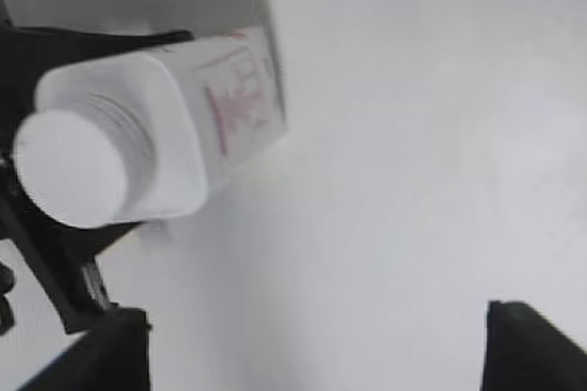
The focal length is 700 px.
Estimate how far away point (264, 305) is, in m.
0.36
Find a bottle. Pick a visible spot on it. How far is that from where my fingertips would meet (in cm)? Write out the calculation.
Where the fingertips would meet: pixel (317, 357), depth ≈ 12.1 cm
Bottle: pixel (135, 135), depth ≈ 21.8 cm
Forward = object depth - fingertip depth = 21.8 - 12.1 = 9.7 cm
Right of the fingertips ≈ -5.7 cm
Down from the fingertips ≈ -4.9 cm
Distance = √(forward² + right² + down²) = √(9.7² + (-5.7)² + (-4.9)²) = 12.3 cm
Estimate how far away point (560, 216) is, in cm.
29.9
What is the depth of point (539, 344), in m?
0.10
